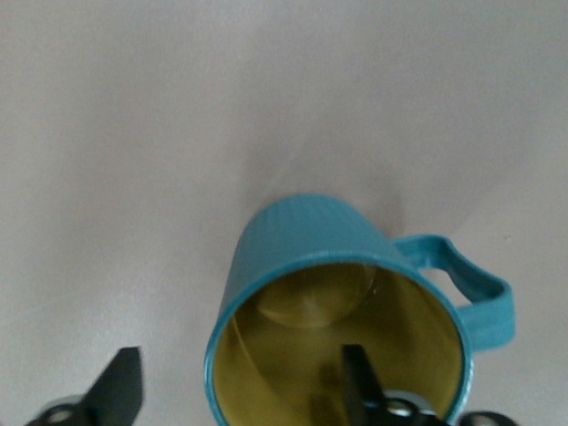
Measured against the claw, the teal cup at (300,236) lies right.
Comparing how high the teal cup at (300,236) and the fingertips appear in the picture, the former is higher.
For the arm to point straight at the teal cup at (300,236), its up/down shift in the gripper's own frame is 5.0 cm up.
